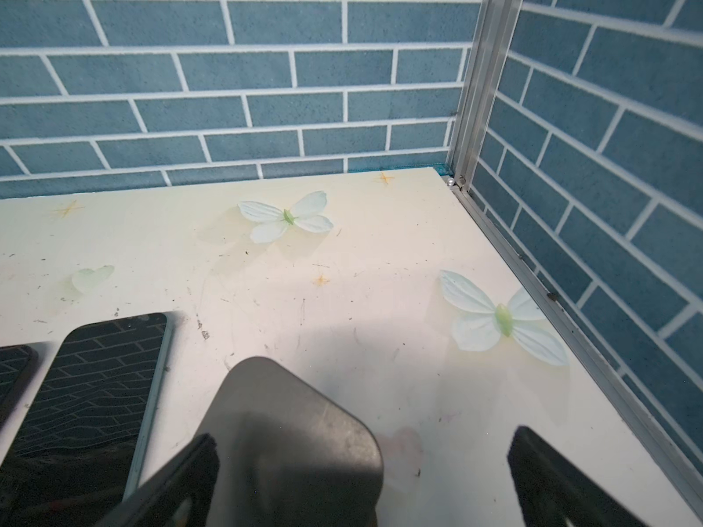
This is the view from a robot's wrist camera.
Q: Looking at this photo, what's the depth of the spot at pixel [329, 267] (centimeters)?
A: Depth: 28.9 centimeters.
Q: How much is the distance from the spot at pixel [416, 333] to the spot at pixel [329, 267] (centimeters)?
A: I get 10.2 centimeters.
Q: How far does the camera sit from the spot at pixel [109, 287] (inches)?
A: The spot at pixel [109, 287] sits about 10.6 inches away.
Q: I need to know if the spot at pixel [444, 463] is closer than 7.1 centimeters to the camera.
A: No.
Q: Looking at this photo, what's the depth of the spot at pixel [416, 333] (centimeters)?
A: 23.7 centimeters or so.
